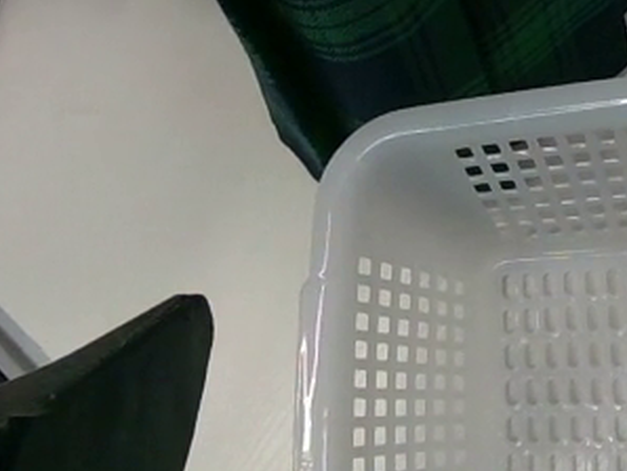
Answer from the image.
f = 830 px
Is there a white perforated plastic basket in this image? Yes
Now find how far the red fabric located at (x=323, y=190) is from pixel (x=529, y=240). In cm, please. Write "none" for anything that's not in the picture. none
